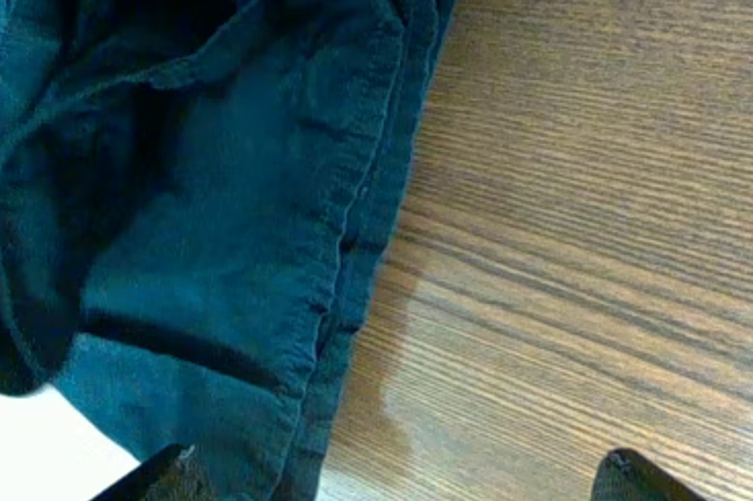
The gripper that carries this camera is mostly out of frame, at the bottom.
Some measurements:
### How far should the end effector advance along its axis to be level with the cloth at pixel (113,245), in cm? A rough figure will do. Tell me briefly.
18 cm more.

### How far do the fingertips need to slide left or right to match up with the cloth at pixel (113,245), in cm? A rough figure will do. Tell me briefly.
Around 12 cm to the left.

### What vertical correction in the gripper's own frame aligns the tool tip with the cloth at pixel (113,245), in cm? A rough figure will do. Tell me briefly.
The gripper should go 5 cm down.

